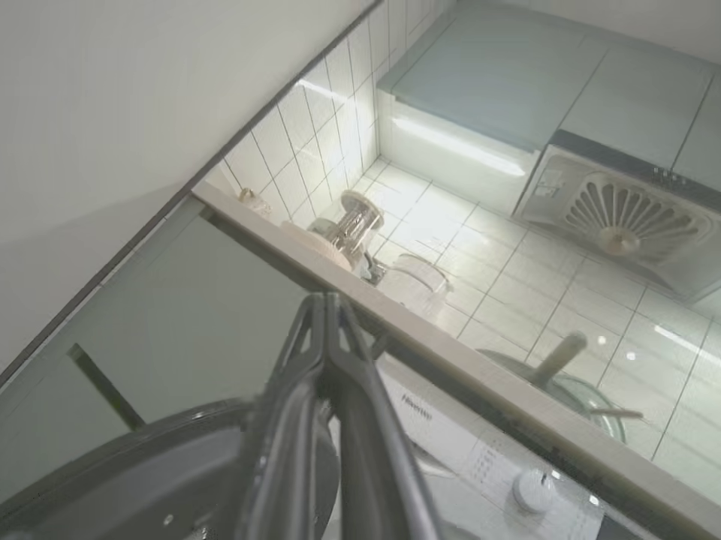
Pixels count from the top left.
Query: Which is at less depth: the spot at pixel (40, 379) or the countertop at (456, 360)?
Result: The countertop at (456, 360).
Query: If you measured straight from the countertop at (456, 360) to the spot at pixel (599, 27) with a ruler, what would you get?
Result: 1111 millimeters.
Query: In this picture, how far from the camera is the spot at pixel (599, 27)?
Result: 1056 millimeters.
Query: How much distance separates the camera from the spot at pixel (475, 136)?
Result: 1025 millimeters.
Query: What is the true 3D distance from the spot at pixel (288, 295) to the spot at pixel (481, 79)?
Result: 851 millimeters.
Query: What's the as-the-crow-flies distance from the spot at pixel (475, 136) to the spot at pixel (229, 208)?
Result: 693 millimeters.
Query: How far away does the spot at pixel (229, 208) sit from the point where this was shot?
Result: 731 millimeters.
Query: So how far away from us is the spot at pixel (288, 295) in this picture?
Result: 676 millimeters.
